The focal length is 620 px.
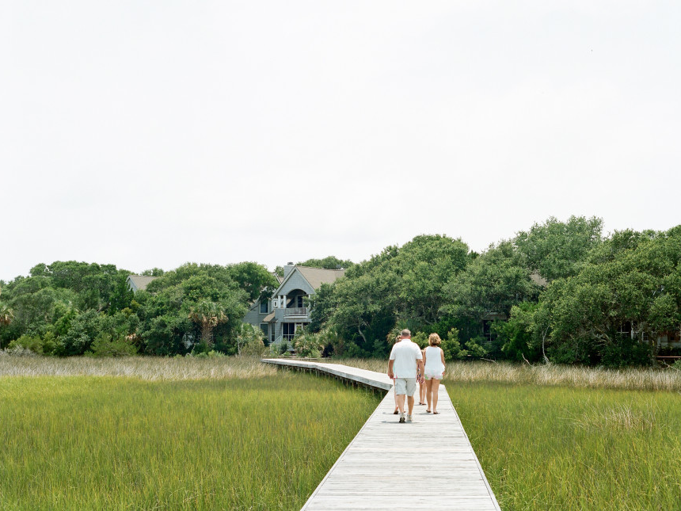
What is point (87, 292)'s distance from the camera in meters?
51.3

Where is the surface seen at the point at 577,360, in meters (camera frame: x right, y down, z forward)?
(10.89, 4.80, 28.67)

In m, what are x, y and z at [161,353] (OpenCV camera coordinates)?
(-12.57, 6.89, 43.73)

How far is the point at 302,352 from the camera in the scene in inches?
1698

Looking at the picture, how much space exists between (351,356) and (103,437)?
3067 centimetres

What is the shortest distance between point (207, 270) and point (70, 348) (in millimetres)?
14925

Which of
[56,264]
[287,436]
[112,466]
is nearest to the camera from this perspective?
[112,466]

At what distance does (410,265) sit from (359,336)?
620 centimetres

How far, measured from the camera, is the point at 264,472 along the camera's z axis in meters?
8.27

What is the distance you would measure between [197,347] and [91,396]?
85.0ft

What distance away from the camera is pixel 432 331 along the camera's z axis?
114 ft

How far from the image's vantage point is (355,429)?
1202 cm

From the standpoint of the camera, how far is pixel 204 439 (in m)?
10.5

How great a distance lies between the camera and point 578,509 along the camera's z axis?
6.74 metres

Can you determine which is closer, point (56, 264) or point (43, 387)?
point (43, 387)

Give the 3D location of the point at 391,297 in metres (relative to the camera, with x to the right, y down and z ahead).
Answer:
(3.19, 2.62, 38.94)

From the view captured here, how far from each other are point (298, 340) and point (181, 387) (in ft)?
74.7

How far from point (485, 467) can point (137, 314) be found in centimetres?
4127

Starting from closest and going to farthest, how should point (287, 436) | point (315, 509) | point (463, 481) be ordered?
point (315, 509)
point (463, 481)
point (287, 436)

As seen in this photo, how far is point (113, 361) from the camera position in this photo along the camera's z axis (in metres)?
33.6

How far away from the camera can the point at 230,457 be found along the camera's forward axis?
9099 millimetres

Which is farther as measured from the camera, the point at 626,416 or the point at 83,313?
the point at 83,313

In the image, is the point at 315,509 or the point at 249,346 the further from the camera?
the point at 249,346
